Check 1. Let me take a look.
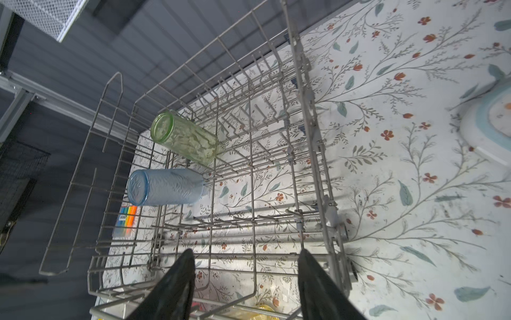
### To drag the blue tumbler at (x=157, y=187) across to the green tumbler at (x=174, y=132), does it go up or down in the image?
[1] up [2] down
1

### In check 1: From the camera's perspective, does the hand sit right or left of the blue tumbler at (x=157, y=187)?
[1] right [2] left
1

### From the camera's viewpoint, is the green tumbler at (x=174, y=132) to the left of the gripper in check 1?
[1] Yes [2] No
1

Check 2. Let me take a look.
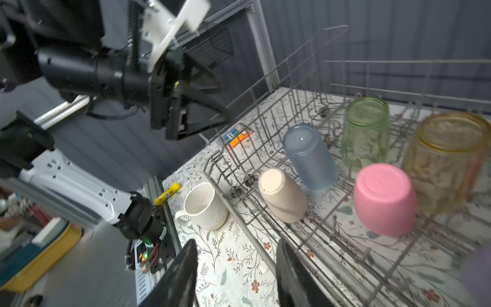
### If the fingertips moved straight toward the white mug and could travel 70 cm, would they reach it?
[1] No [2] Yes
2

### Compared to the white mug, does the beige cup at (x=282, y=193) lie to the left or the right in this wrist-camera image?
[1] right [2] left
1

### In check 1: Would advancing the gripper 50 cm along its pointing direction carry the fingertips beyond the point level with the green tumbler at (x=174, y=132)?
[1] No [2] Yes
2

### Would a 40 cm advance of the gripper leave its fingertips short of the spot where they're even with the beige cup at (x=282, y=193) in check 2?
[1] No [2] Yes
1

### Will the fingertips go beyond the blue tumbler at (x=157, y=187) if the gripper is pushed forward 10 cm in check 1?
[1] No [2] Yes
1

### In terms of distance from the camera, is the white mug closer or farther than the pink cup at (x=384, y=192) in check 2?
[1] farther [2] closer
1

